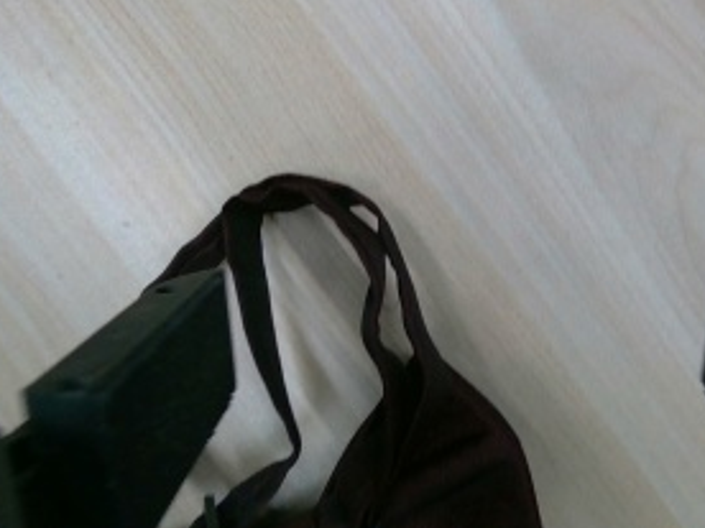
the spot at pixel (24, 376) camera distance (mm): 162
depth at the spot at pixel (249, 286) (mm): 152
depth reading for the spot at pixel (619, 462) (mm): 152
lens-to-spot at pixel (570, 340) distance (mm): 153
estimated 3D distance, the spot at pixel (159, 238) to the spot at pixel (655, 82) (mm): 148
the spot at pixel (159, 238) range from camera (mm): 160
